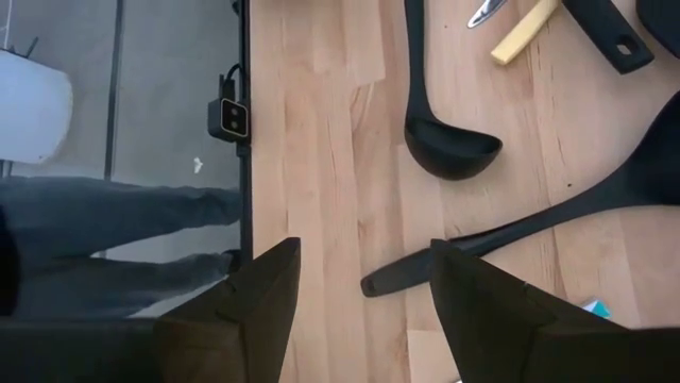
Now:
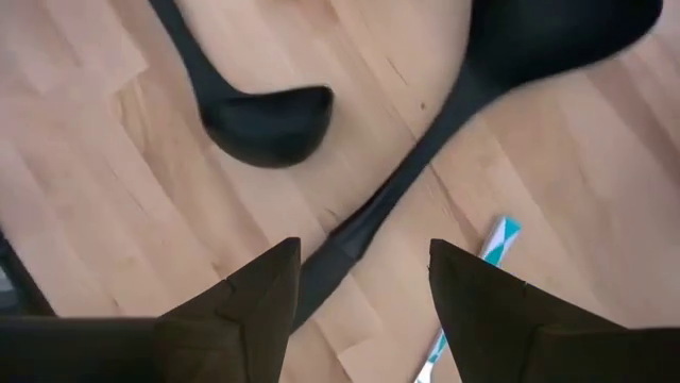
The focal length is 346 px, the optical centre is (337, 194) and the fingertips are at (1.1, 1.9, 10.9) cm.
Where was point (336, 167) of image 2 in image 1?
[477, 197]
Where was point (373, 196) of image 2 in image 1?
[493, 228]
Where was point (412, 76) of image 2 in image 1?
[572, 159]
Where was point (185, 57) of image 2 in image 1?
[411, 82]
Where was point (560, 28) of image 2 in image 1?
out of view
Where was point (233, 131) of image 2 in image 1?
[421, 140]
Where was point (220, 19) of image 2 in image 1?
[447, 67]
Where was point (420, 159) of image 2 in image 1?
[545, 220]
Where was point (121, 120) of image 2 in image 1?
[350, 106]
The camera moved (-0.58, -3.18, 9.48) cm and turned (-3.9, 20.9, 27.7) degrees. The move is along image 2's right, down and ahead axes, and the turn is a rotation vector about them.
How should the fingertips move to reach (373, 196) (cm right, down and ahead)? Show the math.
Same point in image 1: (493, 228)
Lens distortion: small
Without the rotation = (493, 228) rotated by (3.9, -20.9, -27.7) degrees = (355, 162)
Disparity in y = 162 − 196 = -34 px
Pixels from centre = 162 − 194 = -32 px
Depth = (focal length × move down − pixels from centre × move ahead) ÷ disparity = (346 × (-3.18) − (-32) × 9.48) ÷ (-34) = (-1100.28 − (-303.36)) ÷ (-34) = -796.92 ÷ (-34) = 23.4 cm
Right of the camera = (x − centre x) × depth ÷ focal length = (373 − 337) × 23.4 ÷ 346 = 2.4 cm
Down from the camera = (y − centre y) × depth ÷ focal length = (196 − 194) × 23.4 ÷ 346 = 0.1 cm
From the fingertips = (right, down, depth) − fingertips = (2.4, 0.1, 23.4) − (1.1, 1.9, 10.9) = (1.3, -1.8, 12.5) cm
Between the fingers? no
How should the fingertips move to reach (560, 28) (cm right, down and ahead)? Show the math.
Same point in image 1: out of view, so can't triangulate
Depth ≈ 20.0 cm
Right of the camera ≈ 13.1 cm
Down from the camera ≈ -9.7 cm
From the fingertips = (right, down, depth) − fingertips = (13.1, -9.7, 20.0) − (1.1, 1.9, 10.9) = (12.0, -11.6, 9.1) cm
Between the fingers? no
